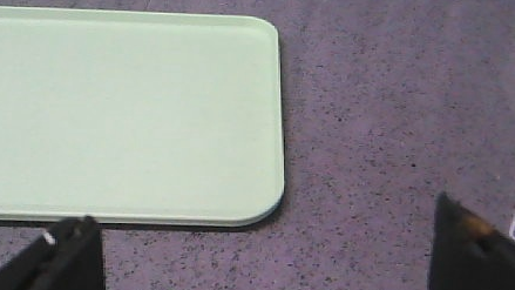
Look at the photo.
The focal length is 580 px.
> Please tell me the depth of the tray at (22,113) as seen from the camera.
About 17.8 inches
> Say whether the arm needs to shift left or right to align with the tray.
Left
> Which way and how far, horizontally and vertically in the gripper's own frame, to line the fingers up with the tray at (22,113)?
Left: 7.2 inches / down: 3.9 inches
